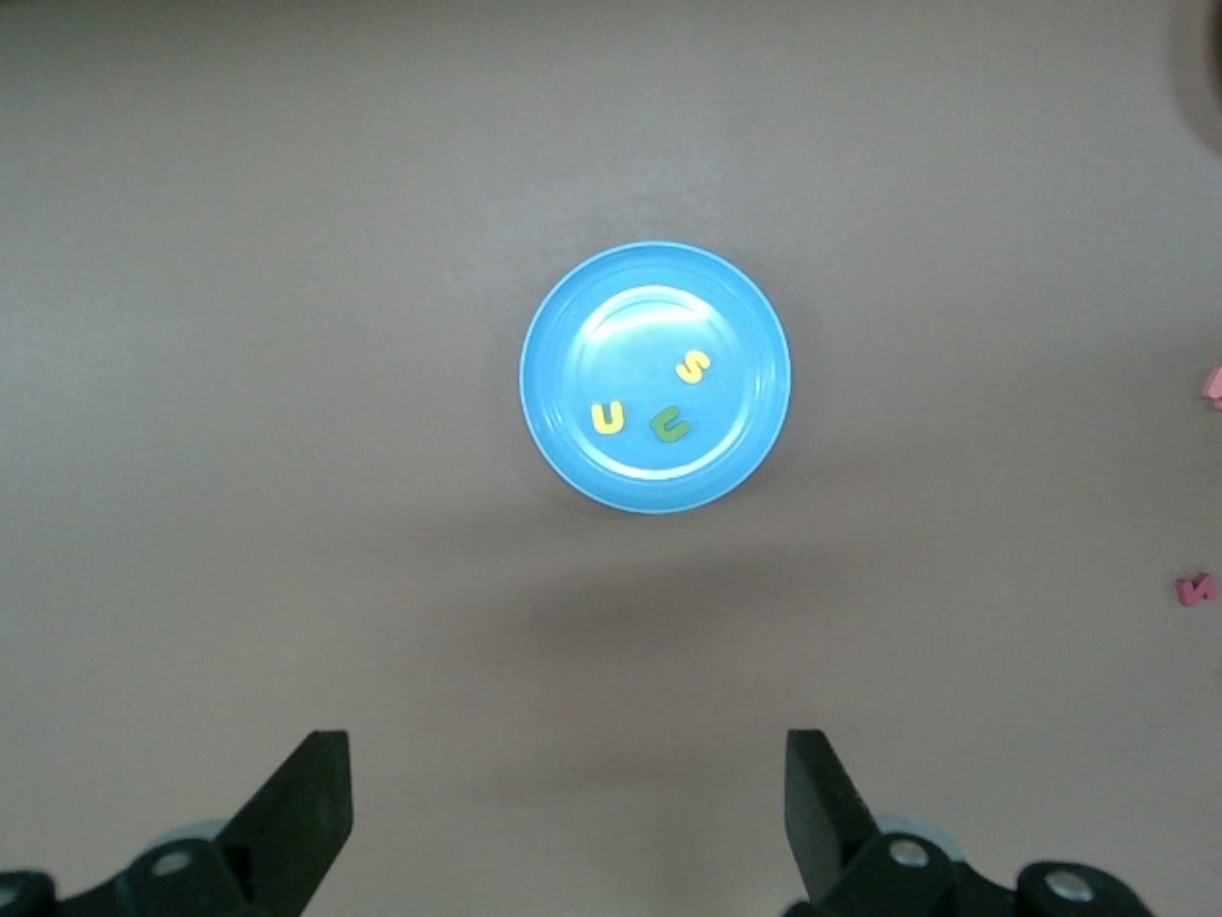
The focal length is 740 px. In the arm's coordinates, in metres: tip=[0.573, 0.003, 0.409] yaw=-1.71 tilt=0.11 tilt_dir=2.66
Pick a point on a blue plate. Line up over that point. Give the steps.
Blue plate: at (583, 337)
Spot straight below the gripper: (623, 446)
Gap right in the image ≈ -0.029 m
Gap up in the image ≈ 0.083 m
Image right, in the arm's axes = (cos(yaw), sin(yaw)) = (cos(-1.71), sin(-1.71)) = (-0.139, -0.990)
Image up, in the arm's axes = (-sin(yaw), cos(yaw)) = (0.990, -0.139)
Move = gap right · image right + gap up · image up = -0.029 · (-0.139, -0.990) + 0.083 · (0.990, -0.139) = (0.086, 0.017) m
Goal = tip + move = (0.573, 0.003) + (0.086, 0.017) = (0.659, 0.020) m
Distance to move = √(0.086² + 0.017²) = 0.088 m
Lined up before the move (within 0.02 m)? 0.088 ≥ 0.02, so no
